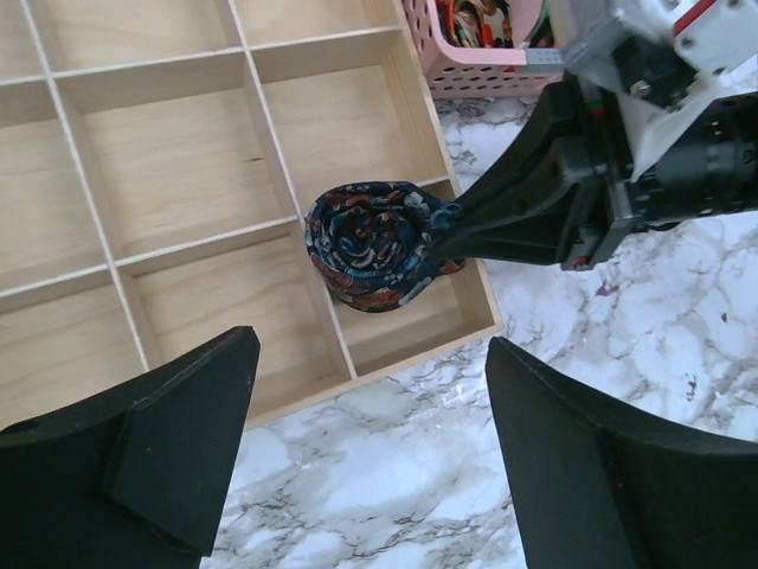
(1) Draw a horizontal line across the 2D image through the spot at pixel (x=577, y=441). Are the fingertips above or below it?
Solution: above
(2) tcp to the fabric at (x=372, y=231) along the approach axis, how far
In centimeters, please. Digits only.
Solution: 12.5
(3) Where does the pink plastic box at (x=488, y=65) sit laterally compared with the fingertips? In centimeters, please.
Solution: 7.6 right
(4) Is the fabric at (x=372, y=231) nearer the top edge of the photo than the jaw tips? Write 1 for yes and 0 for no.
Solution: 1
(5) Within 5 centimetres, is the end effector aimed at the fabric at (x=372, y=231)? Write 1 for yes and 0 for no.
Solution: 0
